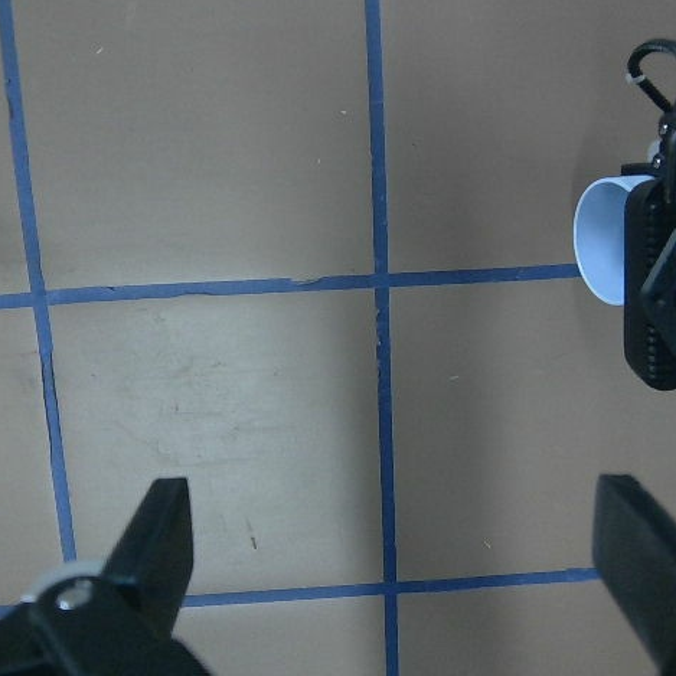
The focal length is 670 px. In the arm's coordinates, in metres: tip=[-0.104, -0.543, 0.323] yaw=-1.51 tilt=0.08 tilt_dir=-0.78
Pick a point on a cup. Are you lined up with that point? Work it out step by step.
Cup: at (604, 237)
Spot straight below the gripper: (342, 313)
Error right in the image ≈ 0.174 m
Error up in the image ≈ 0.051 m
Image right, in the arm's axes = (cos(yaw), sin(yaw)) = (cos(-1.51), sin(-1.51)) = (0.061, -0.998)
Image up, in the arm's axes = (-sin(yaw), cos(yaw)) = (0.998, 0.061)
Move = error right · image right + error up · image up = 0.174 · (0.061, -0.998) + 0.051 · (0.998, 0.061) = (0.062, -0.171) m
Goal = tip + move = (-0.104, -0.543) + (0.062, -0.171) = (-0.042, -0.714) m
Distance to move = √(0.062² + (-0.171)²) = 0.182 m
Lined up (within 0.02 m)? 0.182 ≥ 0.02, so no
